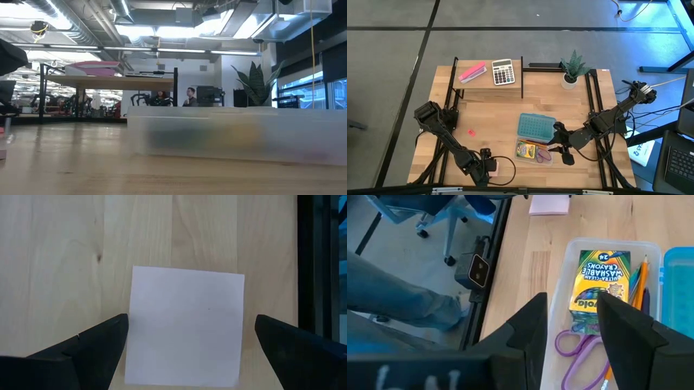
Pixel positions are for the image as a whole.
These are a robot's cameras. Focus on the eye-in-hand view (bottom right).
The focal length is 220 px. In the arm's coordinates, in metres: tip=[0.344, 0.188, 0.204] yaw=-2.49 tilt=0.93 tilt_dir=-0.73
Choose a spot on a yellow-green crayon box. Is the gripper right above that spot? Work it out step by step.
Yellow-green crayon box: at (599, 279)
Where the gripper would land: (600, 363)
Error right in the picture ≈ 0.011 m
Error up in the picture ≈ 0.097 m
Picture right, in the arm's axes = (cos(yaw), sin(yaw)) = (cos(-2.49), sin(-2.49)) = (-0.795, -0.606)
Picture up, in the arm's axes = (-sin(yaw), cos(yaw)) = (0.606, -0.795)
Move = error right * picture right + error up * picture up = 0.011 * (-0.795, -0.606) + 0.097 * (0.606, -0.795) = (0.050, -0.084) m
Target = tip + move = (0.344, 0.188) + (0.050, -0.084) = (0.394, 0.104) m
Distance to move = sqrt(0.050^2 + (-0.084)^2) = 0.098 m
Lined up (within 0.02 m)? 0.098 >= 0.02, so no
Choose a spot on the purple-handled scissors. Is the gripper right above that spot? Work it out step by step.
Purple-handled scissors: at (578, 345)
Where the gripper would land: (600, 363)
Error right in the picture ≈ -0.025 m
Error up in the picture ≈ 0.022 m
Picture right, in the arm's axes = (cos(yaw), sin(yaw)) = (cos(-2.49), sin(-2.49)) = (-0.795, -0.606)
Picture up, in the arm's axes = (-sin(yaw), cos(yaw)) = (0.606, -0.795)
Move = error right * picture right + error up * picture up = -0.025 * (-0.795, -0.606) + 0.022 * (0.606, -0.795) = (0.033, -0.002) m
Target = tip + move = (0.344, 0.188) + (0.033, -0.002) = (0.377, 0.186) m
Distance to move = sqrt(0.033^2 + (-0.002)^2) = 0.033 m
Lined up (within 0.02 m)? 0.033 >= 0.02, so no
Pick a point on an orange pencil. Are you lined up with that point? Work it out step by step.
Orange pencil: at (642, 279)
Where the gripper would land: (600, 363)
Error right in the picture ≈ 0.069 m
Error up in the picture ≈ 0.103 m
Picture right, in the arm's axes = (cos(yaw), sin(yaw)) = (cos(-2.49), sin(-2.49)) = (-0.795, -0.606)
Picture up, in the arm's axes = (-sin(yaw), cos(yaw)) = (0.606, -0.795)
Move = error right * picture right + error up * picture up = 0.069 * (-0.795, -0.606) + 0.103 * (0.606, -0.795) = (0.008, -0.124) m
Target = tip + move = (0.344, 0.188) + (0.008, -0.124) = (0.352, 0.064) m
Distance to move = sqrt(0.008^2 + (-0.124)^2) = 0.124 m
Lined up (within 0.02 m)? 0.124 >= 0.02, so no
